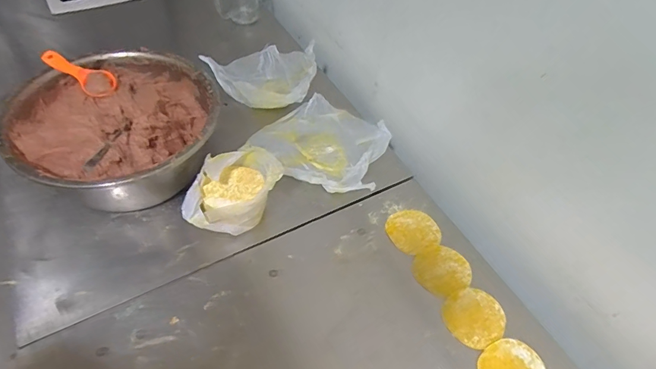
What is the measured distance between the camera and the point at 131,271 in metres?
0.555

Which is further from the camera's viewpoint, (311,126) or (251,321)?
(311,126)

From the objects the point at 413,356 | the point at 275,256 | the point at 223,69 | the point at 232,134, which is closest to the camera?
the point at 413,356

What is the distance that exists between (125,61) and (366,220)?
474 mm

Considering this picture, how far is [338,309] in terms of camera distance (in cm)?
54.7

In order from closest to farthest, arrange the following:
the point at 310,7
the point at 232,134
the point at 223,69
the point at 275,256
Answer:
1. the point at 275,256
2. the point at 232,134
3. the point at 223,69
4. the point at 310,7

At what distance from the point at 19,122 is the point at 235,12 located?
509 millimetres

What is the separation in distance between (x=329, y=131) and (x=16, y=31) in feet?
2.586

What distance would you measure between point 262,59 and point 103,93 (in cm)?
34.4

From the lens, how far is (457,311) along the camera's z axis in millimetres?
553

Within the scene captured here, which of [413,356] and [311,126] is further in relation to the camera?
[311,126]

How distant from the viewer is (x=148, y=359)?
0.486 metres

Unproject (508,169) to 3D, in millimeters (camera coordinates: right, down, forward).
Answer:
(325, -26, 734)

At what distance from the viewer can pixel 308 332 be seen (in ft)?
1.729

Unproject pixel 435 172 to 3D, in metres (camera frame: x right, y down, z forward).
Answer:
(0.208, -0.024, 0.788)

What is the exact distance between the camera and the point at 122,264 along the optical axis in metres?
0.560

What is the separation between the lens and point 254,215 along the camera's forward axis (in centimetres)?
58.4

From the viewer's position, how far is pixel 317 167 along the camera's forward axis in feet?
2.278

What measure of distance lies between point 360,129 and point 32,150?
49.0 cm

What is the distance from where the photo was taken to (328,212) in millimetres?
643

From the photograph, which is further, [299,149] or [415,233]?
[299,149]

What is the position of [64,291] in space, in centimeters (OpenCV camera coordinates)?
(-34.6, 14.0, 53.5)

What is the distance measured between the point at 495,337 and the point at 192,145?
1.570 ft
